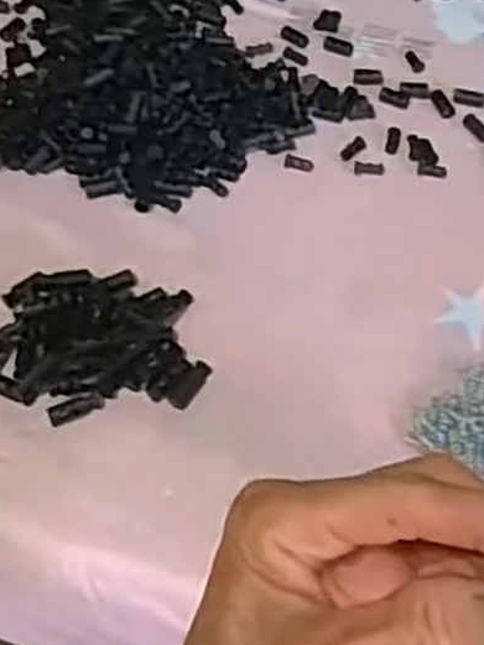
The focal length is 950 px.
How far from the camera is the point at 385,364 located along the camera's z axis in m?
0.47

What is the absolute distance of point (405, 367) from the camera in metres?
0.47

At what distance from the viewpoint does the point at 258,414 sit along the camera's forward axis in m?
0.46

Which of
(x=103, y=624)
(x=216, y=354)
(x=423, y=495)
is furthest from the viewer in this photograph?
(x=216, y=354)

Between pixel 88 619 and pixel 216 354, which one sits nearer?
pixel 88 619

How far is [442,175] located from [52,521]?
0.28 meters

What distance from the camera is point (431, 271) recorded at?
496mm

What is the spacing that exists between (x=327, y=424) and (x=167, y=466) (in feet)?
0.25

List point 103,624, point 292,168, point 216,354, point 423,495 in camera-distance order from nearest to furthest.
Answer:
point 423,495 → point 103,624 → point 216,354 → point 292,168

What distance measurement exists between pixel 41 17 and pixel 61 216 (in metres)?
0.18

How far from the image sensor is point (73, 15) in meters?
0.61

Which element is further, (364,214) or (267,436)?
(364,214)

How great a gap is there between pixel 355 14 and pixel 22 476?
365 millimetres

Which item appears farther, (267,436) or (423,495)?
(267,436)

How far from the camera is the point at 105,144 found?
54.5 cm

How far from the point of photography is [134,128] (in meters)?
0.54

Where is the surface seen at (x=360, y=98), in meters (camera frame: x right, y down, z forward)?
(0.072, -0.136, 0.567)

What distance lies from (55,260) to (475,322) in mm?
221

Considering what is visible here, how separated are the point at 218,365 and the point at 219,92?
0.591ft

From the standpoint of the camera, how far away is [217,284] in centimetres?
50.0

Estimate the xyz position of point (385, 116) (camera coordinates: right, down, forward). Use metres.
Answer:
(0.086, -0.122, 0.558)

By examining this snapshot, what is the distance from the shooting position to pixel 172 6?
24.32 inches

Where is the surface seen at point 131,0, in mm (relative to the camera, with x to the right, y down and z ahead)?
(-73, -211, 608)
